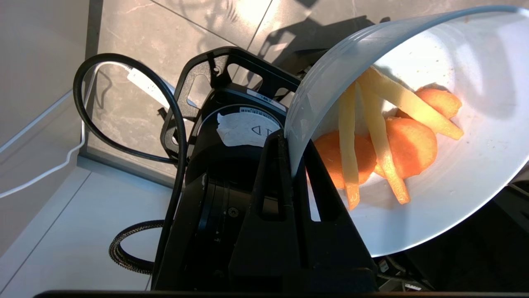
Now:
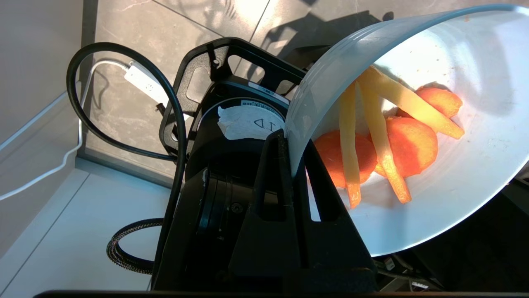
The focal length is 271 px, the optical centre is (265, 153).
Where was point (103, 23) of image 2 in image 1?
[108, 25]
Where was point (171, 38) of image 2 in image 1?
[174, 40]
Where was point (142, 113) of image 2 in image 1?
[143, 112]
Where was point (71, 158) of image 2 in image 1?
[74, 156]
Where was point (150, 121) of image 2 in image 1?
[151, 120]
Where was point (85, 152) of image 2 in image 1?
[87, 151]
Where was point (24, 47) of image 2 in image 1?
[32, 48]
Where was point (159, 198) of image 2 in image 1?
[160, 197]
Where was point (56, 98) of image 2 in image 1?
[61, 97]
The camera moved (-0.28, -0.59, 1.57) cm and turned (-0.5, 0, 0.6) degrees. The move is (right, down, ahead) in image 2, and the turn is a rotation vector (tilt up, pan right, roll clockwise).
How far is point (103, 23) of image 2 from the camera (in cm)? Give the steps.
In image 1: (108, 25)
Lens distortion: small
With the camera's turn undone = (108, 25) rotated by (0.5, 0, -0.6) degrees = (106, 24)
Disparity in x = 106 - 103 = 3 px, too small to triangulate
Depth by eye ≈ 70.1 cm
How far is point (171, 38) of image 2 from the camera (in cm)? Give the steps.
In image 1: (174, 40)
Lens distortion: small
With the camera's turn undone = (174, 40) rotated by (0.5, 0, -0.6) degrees = (172, 38)
Disparity in x = 172 - 171 = 1 px, too small to triangulate
Depth by eye ≈ 71.8 cm
